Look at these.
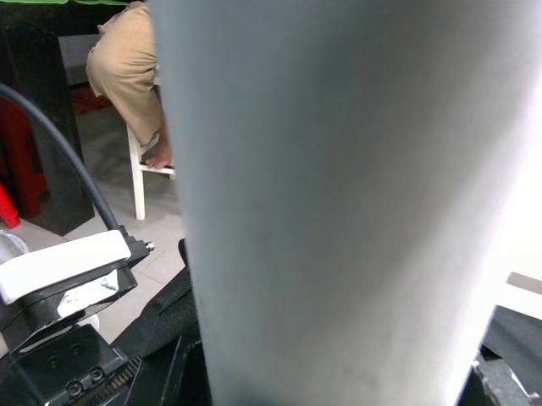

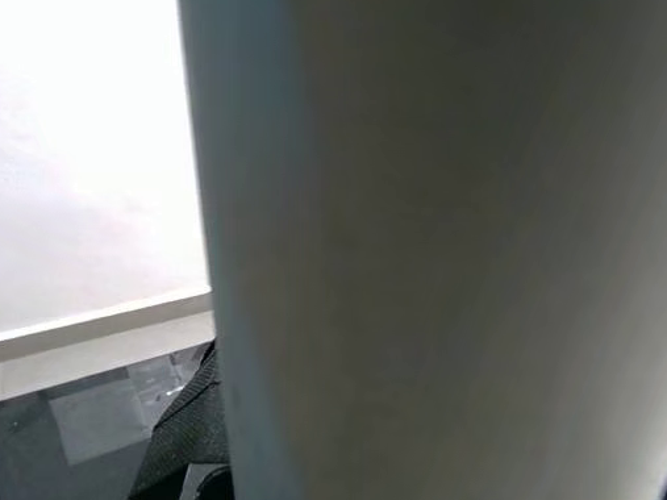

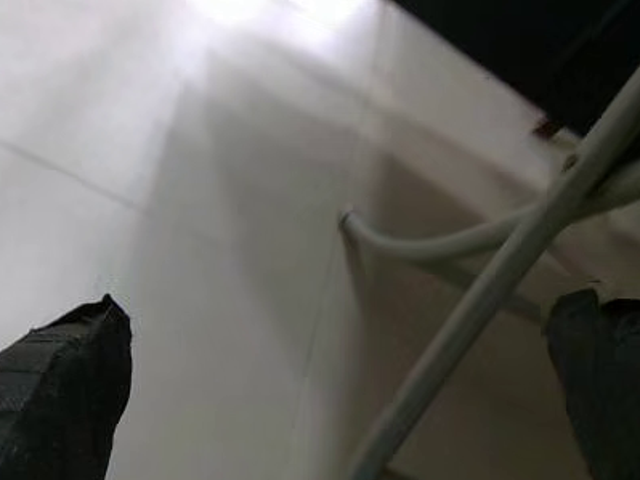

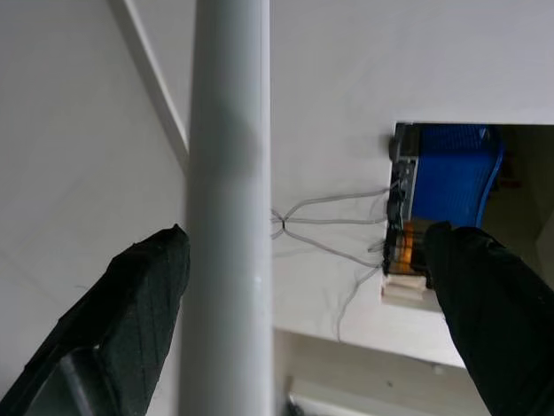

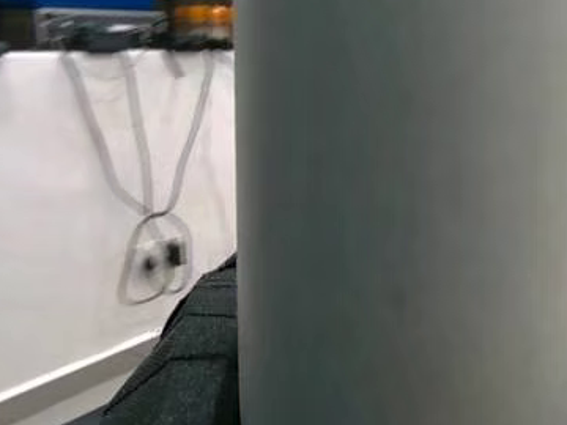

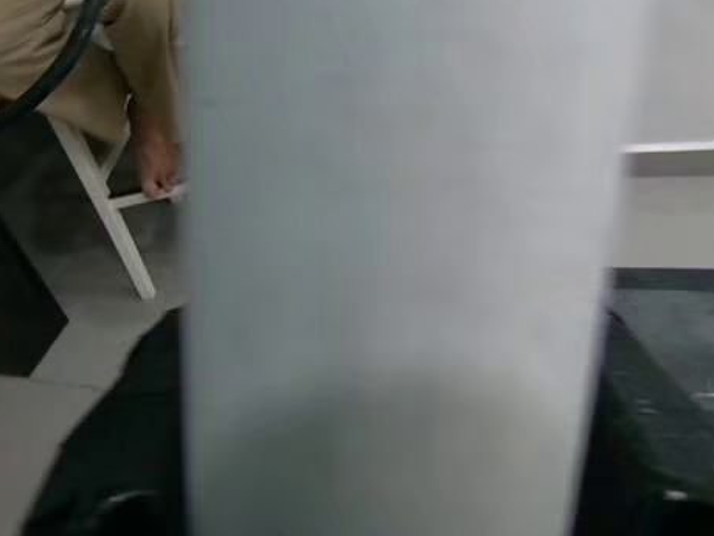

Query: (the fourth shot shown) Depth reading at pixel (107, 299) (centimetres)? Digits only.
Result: 6.7
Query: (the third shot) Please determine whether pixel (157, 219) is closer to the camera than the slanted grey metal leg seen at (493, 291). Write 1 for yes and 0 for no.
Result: 0
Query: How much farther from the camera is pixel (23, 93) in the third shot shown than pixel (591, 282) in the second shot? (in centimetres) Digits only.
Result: 63.1
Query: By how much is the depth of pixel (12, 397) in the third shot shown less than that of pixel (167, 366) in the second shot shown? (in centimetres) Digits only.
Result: 26.5
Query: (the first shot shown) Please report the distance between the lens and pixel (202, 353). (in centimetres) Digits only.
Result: 6.9
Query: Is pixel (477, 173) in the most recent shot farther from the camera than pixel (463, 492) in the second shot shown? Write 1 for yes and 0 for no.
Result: 0
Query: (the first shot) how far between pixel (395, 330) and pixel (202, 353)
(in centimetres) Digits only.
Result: 3.8
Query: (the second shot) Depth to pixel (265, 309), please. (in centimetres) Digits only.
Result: 6.2
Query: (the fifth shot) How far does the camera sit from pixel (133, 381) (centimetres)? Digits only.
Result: 7.0
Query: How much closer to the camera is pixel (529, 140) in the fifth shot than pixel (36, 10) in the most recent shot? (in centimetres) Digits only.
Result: 76.8
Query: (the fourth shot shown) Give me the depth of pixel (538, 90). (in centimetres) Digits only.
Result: 86.9
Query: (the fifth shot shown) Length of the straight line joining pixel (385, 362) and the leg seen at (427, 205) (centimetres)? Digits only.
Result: 1.4
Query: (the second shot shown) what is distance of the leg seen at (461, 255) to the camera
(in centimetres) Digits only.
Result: 5.3
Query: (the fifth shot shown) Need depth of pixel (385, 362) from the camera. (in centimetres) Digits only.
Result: 5.6
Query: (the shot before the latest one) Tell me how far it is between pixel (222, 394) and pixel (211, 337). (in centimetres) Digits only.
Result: 0.8
